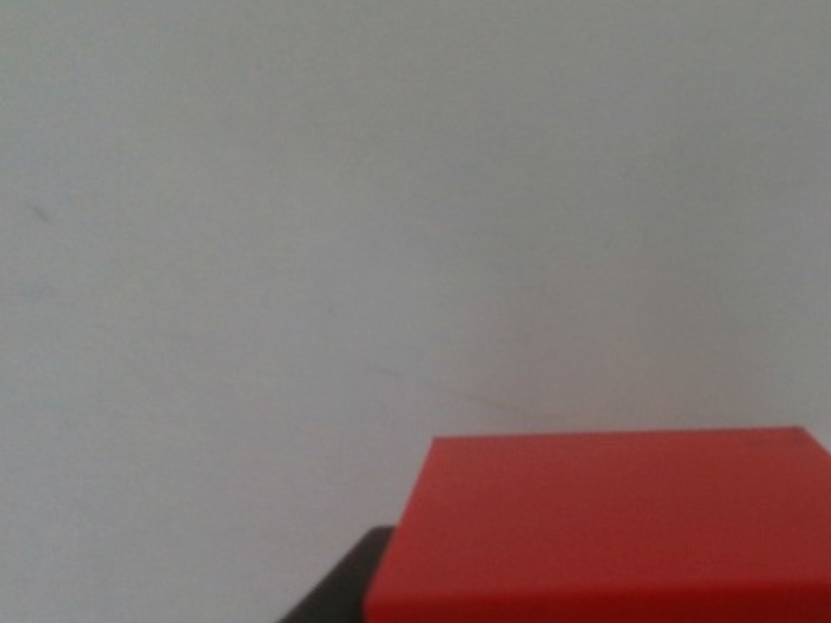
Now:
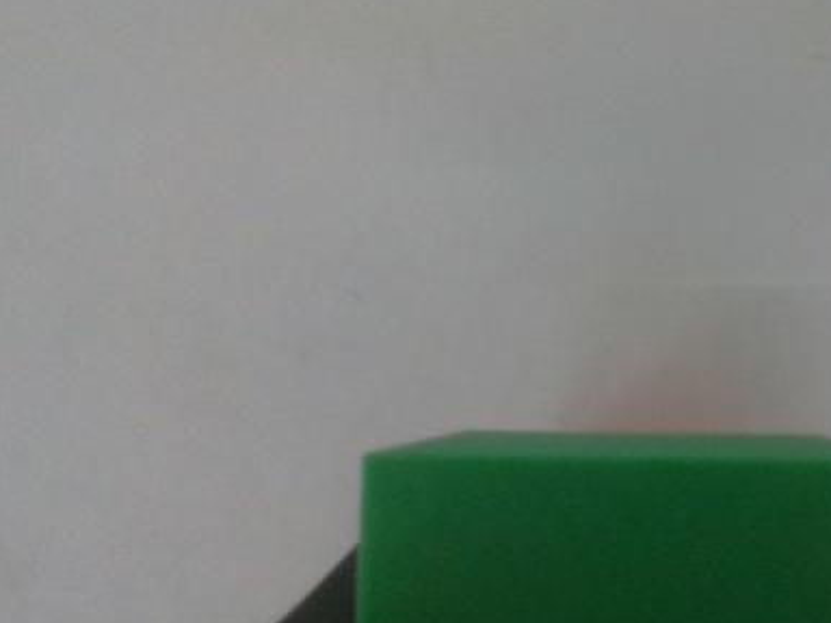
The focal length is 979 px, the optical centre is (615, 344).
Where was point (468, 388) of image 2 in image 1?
[268, 363]
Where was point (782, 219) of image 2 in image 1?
[707, 76]
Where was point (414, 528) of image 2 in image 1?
moved
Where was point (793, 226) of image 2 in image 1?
[723, 85]
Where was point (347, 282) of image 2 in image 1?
[53, 217]
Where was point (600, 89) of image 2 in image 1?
out of view
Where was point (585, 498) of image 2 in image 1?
moved
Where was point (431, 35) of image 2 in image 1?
out of view
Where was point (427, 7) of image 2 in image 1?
out of view
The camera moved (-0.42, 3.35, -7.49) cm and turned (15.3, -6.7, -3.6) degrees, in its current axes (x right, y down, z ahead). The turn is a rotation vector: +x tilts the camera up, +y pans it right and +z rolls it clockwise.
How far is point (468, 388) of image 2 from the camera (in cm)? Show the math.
In image 1: (268, 363)
Lens distortion: small
Corrected for the turn = (268, 363) rotated by (-15.3, 6.7, 3.6) degrees = (373, 608)
Disparity in y = 608 − 388 = 220 px
Pixels from centre = 608 − 344 = 264 px
Depth = (focal length × move down − pixels from centre × move ahead) ÷ disparity = (979 × 3.35 − 264 × (-7.49)) ÷ 220 = (3279.65 − (-1977.36)) ÷ 220 = 5257.01 ÷ 220 = 23.9 cm
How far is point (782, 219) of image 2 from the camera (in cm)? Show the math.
In image 1: (707, 76)
Lens distortion: small
Corrected for the turn = (707, 76) rotated by (-15.3, 6.7, 3.6) degrees = (828, 351)
Disparity in y = 351 − 219 = 132 px
Pixels from centre = 351 − 344 = 7 px
Depth = (focal length × move down − pixels from centre × move ahead) ÷ disparity = (979 × 3.35 − 7 × (-7.49)) ÷ 132 = (3279.65 − (-52.43)) ÷ 132 = 3332.08 ÷ 132 = 25.2 cm
